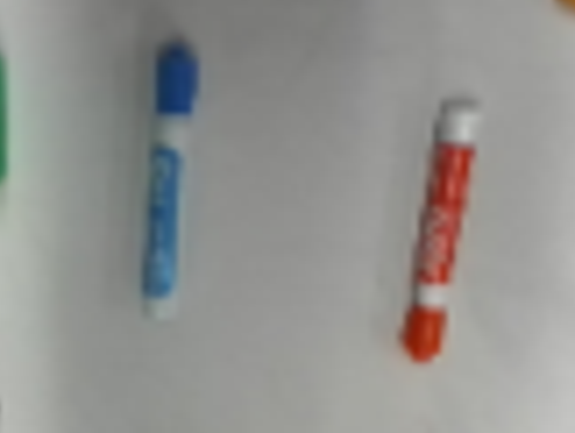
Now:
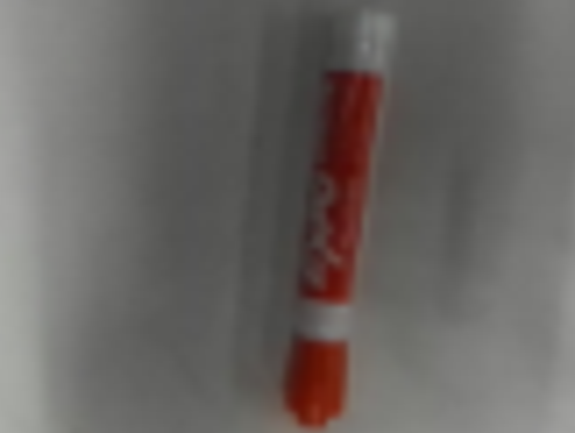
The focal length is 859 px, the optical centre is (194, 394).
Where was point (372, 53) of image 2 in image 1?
[469, 131]
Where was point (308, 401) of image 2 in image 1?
[419, 345]
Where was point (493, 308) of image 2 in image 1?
[535, 286]
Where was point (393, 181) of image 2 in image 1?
[476, 207]
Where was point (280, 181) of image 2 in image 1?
[405, 208]
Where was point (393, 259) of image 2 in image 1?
[474, 255]
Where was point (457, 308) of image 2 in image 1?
[513, 286]
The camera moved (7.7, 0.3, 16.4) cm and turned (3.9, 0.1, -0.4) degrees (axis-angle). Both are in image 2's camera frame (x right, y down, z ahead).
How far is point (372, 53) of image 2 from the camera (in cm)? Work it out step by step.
In image 1: (469, 131)
Lens distortion: small
With the camera's turn undone = (469, 131) rotated by (-3.9, -0.1, 0.4) degrees = (464, 196)
Disparity in y = 196 - 53 = 143 px
Pixels from centre = 196 - 394 = -198 px
Depth = (focal length * move down - pixels from centre * move ahead) / disparity = (859 * 0.3 - (-198) * 16.4) / 143 = (257.7 - (-3247.2)) / 143 = 3504.9 / 143 = 24.5 cm
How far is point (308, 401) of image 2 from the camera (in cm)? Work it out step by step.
In image 1: (419, 345)
Lens distortion: small
With the camera's turn undone = (419, 345) rotated by (-3.9, -0.1, 0.4) degrees = (417, 405)
Disparity in x = 417 - 308 = 109 px
Pixels from centre = 417 - 194 = 223 px
Depth = (focal length * move right - pixels from centre * move ahead) / disparity = (859 * 7.7 - 223 * 16.4) / 109 = (6614.3 - 3657.2) / 109 = 2957.1 / 109 = 27.1 cm
